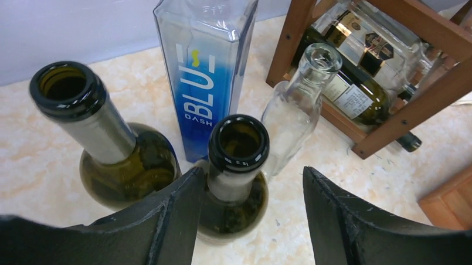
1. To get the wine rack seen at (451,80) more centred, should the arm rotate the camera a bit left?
no
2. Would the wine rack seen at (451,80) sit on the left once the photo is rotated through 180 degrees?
yes
